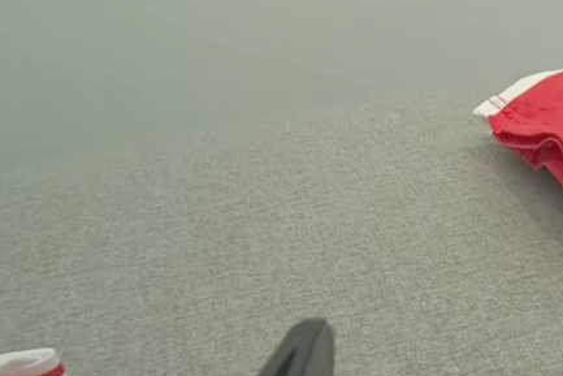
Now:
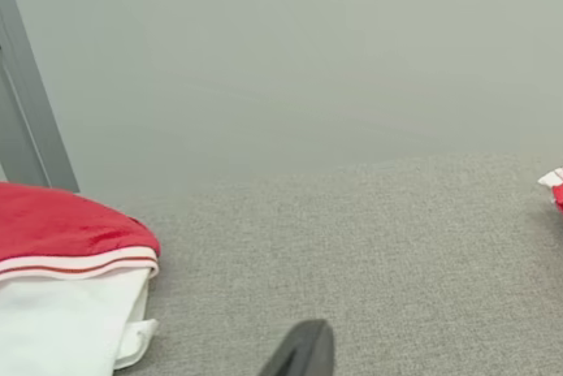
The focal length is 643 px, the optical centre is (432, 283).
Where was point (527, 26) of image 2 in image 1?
out of view
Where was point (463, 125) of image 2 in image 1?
[398, 65]
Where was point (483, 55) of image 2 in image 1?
out of view
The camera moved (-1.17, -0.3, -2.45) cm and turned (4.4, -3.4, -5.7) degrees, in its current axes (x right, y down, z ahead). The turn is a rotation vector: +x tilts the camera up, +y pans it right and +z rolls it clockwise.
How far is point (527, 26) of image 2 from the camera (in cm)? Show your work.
Match in image 1: out of view, so can't triangulate
Depth by eye ≈ 76.5 cm
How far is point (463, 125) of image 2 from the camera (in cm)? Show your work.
Match in image 1: (398, 65)
Lens distortion: small
Without the rotation = (398, 65) rotated by (-4.4, 3.4, 5.7) degrees = (455, 118)
Disparity in x = 455 - 463 = -8 px, too small to triangulate
Depth by eye ≈ 81.8 cm
